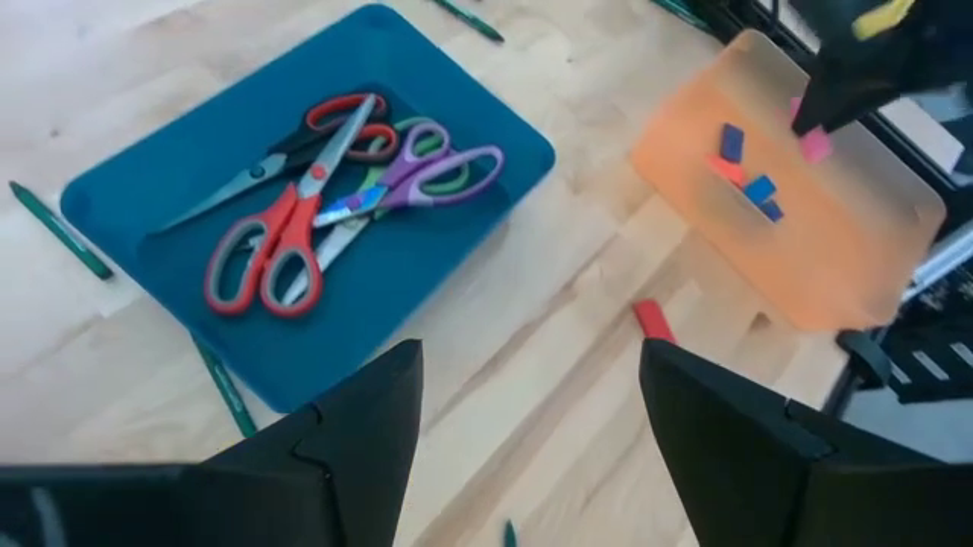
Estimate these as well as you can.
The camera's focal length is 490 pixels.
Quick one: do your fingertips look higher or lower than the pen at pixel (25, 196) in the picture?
lower

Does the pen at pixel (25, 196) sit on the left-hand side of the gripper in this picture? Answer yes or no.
yes

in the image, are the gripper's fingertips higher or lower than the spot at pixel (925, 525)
higher

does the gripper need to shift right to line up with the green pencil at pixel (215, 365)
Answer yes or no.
no

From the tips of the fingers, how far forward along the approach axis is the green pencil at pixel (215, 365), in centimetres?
17.3 centimetres

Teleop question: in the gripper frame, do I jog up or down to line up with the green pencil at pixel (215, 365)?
down

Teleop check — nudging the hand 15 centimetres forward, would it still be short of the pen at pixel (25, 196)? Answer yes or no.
yes

